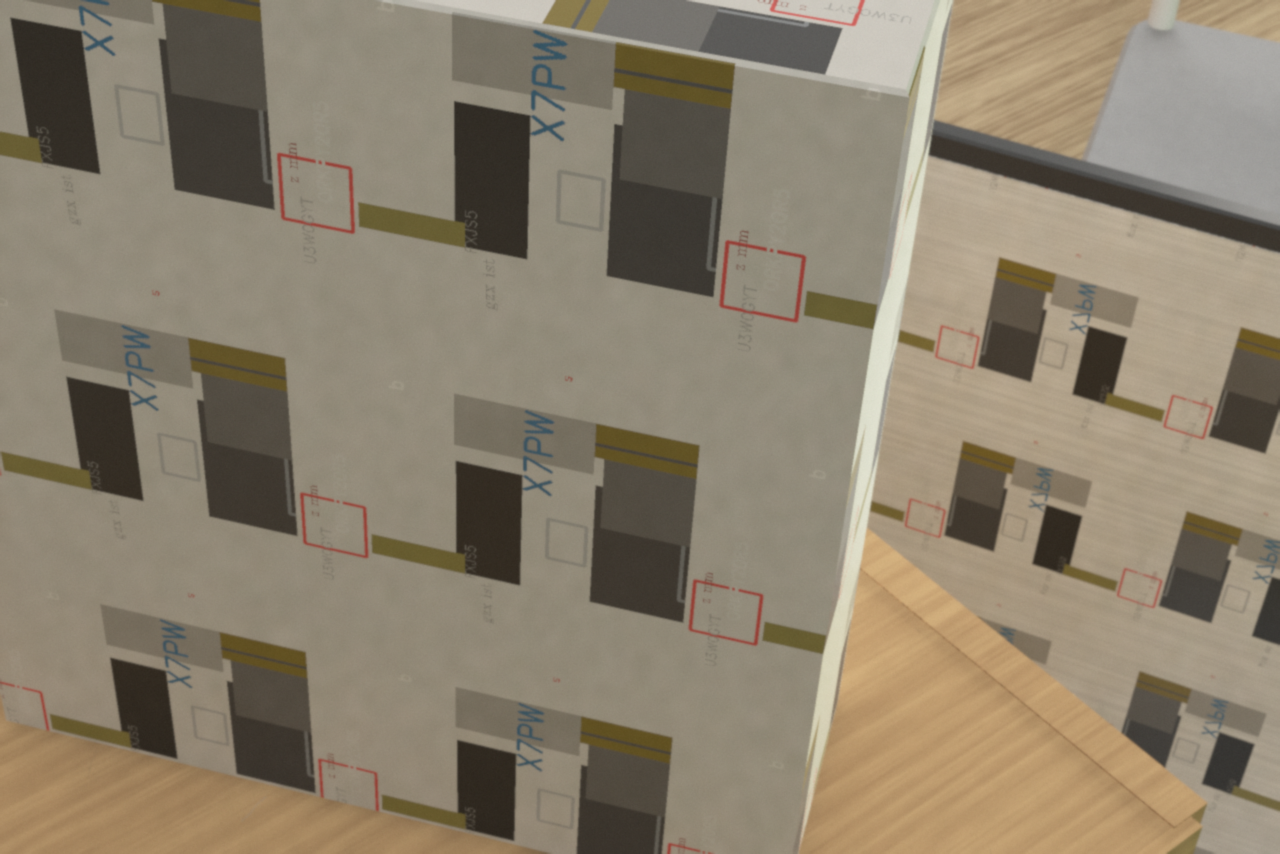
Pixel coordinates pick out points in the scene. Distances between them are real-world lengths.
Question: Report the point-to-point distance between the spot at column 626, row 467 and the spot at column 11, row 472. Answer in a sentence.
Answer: Taking depth into account, the spot at column 626, row 467 and the spot at column 11, row 472 are 13cm apart.

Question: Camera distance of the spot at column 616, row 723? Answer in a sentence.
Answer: As far as I can tell, the spot at column 616, row 723 is 44cm from the camera.

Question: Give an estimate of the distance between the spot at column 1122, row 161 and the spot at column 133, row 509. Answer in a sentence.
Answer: A string stretched from the spot at column 1122, row 161 to the spot at column 133, row 509 would measure 182cm.

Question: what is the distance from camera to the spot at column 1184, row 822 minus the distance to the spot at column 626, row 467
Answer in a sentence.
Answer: From the viewpoint, the spot at column 1184, row 822 is farther than the spot at column 626, row 467 by approximately 9cm.

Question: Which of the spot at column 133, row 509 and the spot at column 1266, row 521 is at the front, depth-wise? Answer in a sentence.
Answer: Checking the spot at column 133, row 509 against the spot at column 1266, row 521, the one with less depth is the spot at column 133, row 509.

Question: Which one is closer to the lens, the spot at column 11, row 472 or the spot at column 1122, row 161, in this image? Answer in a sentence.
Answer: Comparing the spot at column 11, row 472 with the spot at column 1122, row 161, the nearer to the camera is the spot at column 11, row 472.

